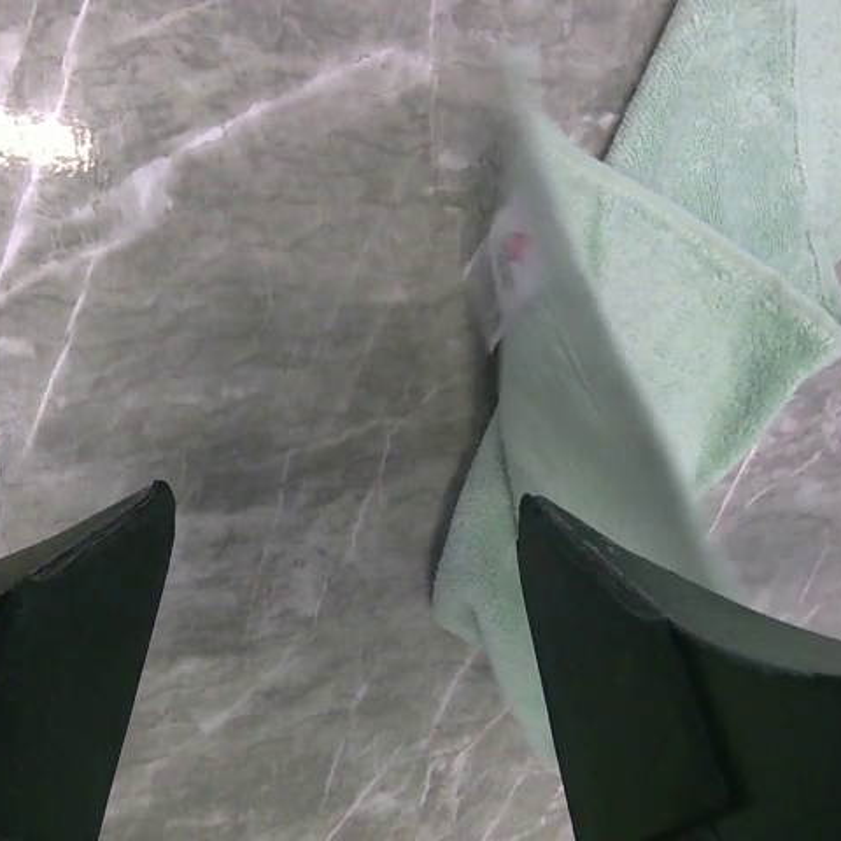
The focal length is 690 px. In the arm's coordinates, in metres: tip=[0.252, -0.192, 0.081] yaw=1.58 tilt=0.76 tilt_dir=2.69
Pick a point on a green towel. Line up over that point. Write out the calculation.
Green towel: pixel (777, 135)
Where the gripper would land: (265, 437)
Gap right in the image ≈ 0.195 m
Gap up in the image ≈ 0.102 m
Image right, in the arm's axes = (cos(yaw), sin(yaw)) = (cos(1.58), sin(1.58)) = (-0.009, 1.000)
Image up, in the arm's axes = (-sin(yaw), cos(yaw)) = (-1.000, -0.009)
Move = gap right × image right + gap up × image up = 0.195 × (-0.009, 1.000) + 0.102 × (-1.000, -0.009) = (-0.104, 0.194) m
Target = tip + move = (0.252, -0.192) + (-0.104, 0.194) = (0.148, 0.002) m
Distance to move = √((-0.104)² + 0.194²) = 0.220 m
Lined up before the move (within 0.02 m)? 0.220 ≥ 0.02, so no
